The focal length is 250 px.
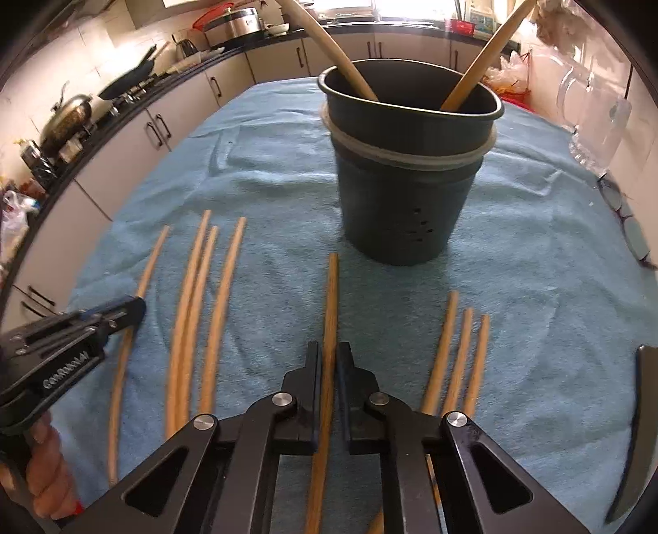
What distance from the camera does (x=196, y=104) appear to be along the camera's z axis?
0.824 meters

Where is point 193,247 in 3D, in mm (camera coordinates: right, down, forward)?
(-104, -29, 181)

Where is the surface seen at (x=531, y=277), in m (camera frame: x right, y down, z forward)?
(0.140, -0.004, 0.129)

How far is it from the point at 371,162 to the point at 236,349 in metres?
0.120

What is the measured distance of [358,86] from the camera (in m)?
0.092

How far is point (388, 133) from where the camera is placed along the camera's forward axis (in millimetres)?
73

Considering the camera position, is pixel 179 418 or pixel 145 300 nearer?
pixel 179 418

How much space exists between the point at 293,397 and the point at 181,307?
0.115 m

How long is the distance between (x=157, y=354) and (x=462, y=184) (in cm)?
20.3

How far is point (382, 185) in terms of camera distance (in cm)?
9.5

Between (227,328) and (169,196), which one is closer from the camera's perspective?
(227,328)

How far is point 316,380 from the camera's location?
0.094 meters

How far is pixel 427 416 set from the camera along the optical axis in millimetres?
70

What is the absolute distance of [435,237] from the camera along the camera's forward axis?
0.409 feet

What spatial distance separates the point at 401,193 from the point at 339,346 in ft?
0.245

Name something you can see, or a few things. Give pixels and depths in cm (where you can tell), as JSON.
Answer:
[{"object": "single chopstick", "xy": [332, 296], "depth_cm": 14.5}, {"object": "dark grey holder", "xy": [407, 185], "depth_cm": 9.1}, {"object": "black phone", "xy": [633, 431]}, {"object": "glass mug", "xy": [592, 119]}]

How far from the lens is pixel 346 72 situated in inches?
3.42

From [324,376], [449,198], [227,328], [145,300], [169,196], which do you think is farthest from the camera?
[169,196]
